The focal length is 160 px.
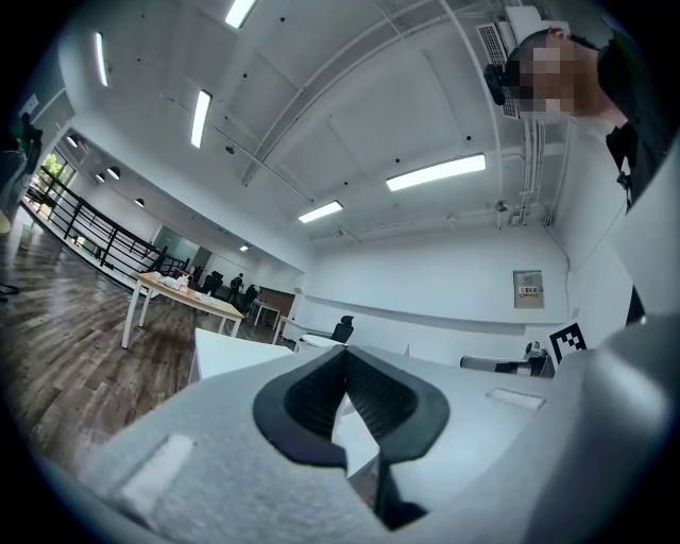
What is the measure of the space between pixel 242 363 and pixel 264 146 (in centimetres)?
325.4

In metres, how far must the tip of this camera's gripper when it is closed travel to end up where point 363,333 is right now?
3.019

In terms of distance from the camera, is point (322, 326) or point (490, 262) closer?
point (490, 262)

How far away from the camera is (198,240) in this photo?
4.258 metres

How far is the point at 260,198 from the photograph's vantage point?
3.612 m

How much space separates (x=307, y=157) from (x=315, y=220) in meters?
1.718

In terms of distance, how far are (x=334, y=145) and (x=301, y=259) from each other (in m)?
3.084

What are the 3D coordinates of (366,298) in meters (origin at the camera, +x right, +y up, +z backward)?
(0.483, -0.576, -3.073)

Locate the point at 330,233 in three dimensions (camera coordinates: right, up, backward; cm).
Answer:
(-27.0, 93.1, -414.1)

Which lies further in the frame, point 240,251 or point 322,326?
point 240,251

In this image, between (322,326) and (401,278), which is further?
(322,326)

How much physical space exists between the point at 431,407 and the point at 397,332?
274.2 cm

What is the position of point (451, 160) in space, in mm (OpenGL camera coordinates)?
(1107, 1088, -1251)

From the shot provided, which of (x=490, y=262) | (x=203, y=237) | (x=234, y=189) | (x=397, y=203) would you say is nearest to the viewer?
(x=490, y=262)

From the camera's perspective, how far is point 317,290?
408.8 cm

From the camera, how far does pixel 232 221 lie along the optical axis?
315.2 centimetres

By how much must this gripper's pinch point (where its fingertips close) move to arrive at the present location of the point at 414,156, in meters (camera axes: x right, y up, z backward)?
(1.001, 1.591, -1.716)

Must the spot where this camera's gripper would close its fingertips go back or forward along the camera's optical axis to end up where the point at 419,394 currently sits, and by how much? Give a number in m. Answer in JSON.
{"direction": "back", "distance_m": 0.041}

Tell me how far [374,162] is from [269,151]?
178.4 cm

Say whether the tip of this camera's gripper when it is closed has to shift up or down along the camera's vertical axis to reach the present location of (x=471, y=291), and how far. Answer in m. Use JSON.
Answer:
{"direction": "down", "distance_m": 0.278}

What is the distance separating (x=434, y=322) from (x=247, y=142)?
4499 millimetres

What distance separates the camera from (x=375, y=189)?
2565 mm

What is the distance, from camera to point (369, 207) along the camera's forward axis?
2991 mm

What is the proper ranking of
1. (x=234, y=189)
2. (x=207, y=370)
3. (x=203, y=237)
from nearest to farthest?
(x=207, y=370), (x=234, y=189), (x=203, y=237)

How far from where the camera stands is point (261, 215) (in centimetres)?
365.8

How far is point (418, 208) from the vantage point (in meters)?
2.567

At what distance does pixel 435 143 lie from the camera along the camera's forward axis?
155.0 cm
